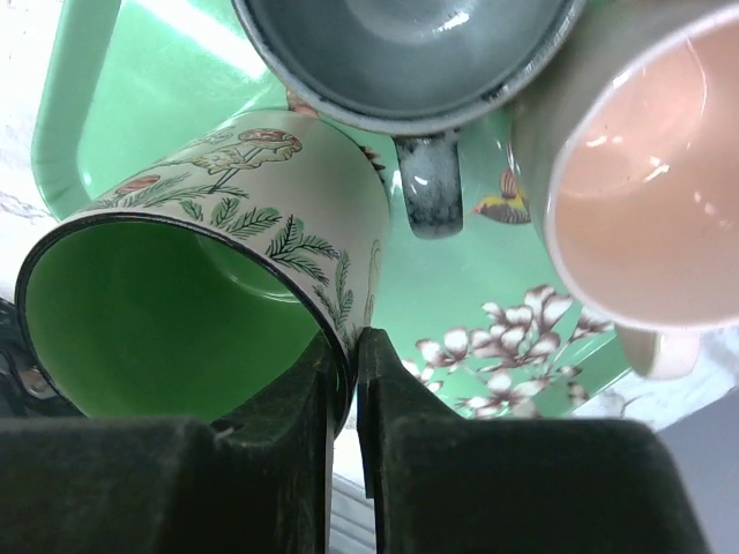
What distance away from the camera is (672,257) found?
0.15 meters

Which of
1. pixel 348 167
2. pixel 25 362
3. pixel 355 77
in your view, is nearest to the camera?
pixel 355 77

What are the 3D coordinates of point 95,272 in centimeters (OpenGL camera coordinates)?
(-8.9, 0.2, -14.5)

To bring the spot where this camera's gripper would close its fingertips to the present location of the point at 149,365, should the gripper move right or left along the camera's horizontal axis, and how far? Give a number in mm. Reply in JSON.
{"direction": "left", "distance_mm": 74}

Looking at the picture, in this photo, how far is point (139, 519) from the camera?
0.03 meters

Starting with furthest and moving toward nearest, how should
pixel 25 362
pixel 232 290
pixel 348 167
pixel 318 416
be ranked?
pixel 25 362 > pixel 232 290 > pixel 348 167 > pixel 318 416

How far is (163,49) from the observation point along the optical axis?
0.19m

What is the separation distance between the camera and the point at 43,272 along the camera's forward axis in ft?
0.41

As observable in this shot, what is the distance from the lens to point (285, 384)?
0.10 metres

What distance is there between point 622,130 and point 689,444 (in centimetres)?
22.3

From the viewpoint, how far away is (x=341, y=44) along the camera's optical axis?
0.16 meters

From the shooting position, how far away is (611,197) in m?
0.20

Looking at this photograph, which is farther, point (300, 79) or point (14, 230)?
point (14, 230)

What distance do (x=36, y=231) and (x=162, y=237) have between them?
137 mm

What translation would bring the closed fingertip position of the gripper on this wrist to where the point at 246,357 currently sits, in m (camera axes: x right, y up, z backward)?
(-0.045, -0.014, -0.038)

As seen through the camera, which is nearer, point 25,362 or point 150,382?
point 150,382

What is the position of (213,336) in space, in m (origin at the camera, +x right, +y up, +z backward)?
(-0.066, -0.024, -0.188)

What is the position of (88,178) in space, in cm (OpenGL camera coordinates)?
(-14.3, 5.1, -22.7)

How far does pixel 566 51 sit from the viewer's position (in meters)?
0.13

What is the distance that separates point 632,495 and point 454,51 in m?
0.17

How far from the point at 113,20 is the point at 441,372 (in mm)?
240

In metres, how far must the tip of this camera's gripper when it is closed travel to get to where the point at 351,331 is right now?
0.02

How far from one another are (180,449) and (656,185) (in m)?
0.21

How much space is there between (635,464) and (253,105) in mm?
203

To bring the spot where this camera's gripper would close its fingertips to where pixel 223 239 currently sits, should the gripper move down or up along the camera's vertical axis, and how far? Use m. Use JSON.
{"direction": "up", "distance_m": 0.027}

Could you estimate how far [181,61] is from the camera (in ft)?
0.63

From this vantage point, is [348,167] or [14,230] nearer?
[348,167]
